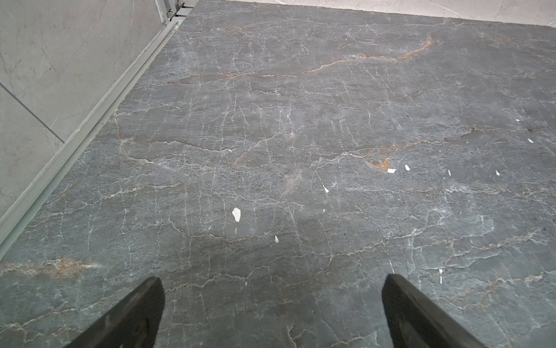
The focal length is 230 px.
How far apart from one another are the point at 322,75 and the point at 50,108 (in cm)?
30.3

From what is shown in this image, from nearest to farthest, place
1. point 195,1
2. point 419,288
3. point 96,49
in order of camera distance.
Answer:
point 419,288 < point 96,49 < point 195,1

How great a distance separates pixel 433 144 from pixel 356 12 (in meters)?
0.236

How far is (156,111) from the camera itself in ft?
0.734

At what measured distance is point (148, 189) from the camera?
0.588ft

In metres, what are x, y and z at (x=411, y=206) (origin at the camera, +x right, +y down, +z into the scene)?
(0.101, 0.022, 0.174)

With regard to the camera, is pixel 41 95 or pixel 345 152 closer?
pixel 345 152

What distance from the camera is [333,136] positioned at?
0.683ft

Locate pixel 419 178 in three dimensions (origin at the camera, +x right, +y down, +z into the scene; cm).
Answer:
(11.5, 0.3, 18.6)

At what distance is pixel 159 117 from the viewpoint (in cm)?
21.9

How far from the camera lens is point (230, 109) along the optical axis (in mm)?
225

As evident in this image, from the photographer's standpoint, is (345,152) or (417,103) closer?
(345,152)

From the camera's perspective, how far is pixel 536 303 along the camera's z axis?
143mm

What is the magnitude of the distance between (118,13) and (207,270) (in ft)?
1.169

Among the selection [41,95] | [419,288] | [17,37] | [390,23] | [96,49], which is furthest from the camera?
[390,23]

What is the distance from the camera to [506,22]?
1.034 feet

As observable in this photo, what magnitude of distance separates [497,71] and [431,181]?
7.41 inches

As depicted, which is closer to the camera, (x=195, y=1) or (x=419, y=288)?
(x=419, y=288)

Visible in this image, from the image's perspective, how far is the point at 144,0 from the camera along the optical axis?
0.344m

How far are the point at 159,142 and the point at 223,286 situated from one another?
132 mm

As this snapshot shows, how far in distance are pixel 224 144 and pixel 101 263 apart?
11.8 cm

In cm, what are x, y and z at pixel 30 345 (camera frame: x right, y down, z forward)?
(-13.9, 9.0, 12.9)

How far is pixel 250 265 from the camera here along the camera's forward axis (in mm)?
152
